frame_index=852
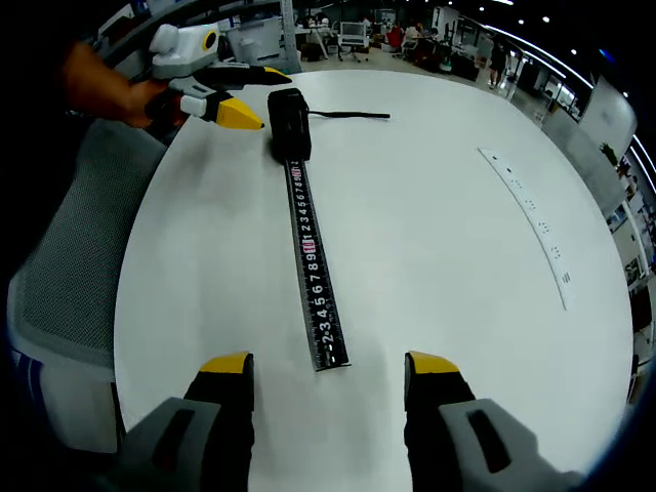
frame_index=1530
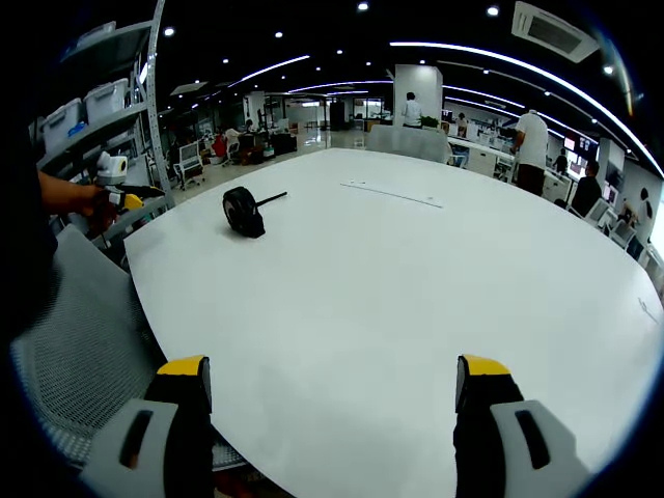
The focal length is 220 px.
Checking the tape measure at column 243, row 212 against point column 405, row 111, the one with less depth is the tape measure at column 243, row 212.
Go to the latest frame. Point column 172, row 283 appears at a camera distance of 29.6 centimetres.
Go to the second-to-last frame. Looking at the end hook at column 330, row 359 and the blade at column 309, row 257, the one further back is the blade.
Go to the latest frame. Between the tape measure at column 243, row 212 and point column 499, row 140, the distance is 616.1 centimetres.
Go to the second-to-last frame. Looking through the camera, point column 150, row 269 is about 19.3 centimetres away.
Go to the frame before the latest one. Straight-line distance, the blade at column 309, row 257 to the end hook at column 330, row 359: 8.5 centimetres.
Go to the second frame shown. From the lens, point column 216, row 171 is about 416.5 centimetres away.
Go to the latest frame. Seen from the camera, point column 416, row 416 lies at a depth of 14.8 centimetres.
